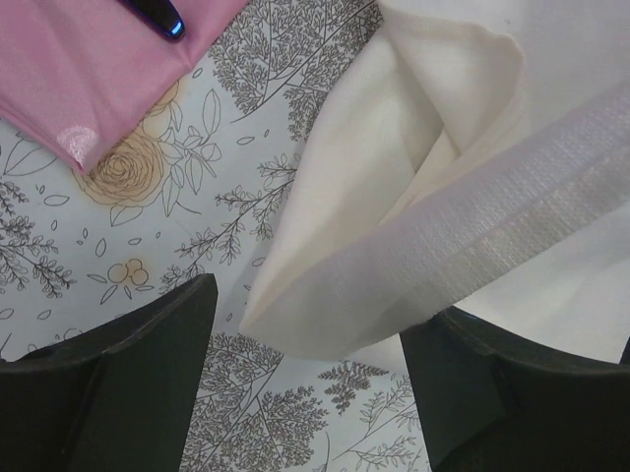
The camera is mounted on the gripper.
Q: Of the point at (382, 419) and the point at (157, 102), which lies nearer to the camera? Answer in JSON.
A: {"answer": "point at (157, 102)"}
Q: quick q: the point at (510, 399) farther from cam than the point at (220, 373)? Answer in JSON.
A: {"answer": false}
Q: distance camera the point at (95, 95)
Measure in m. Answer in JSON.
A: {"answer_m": 0.155}
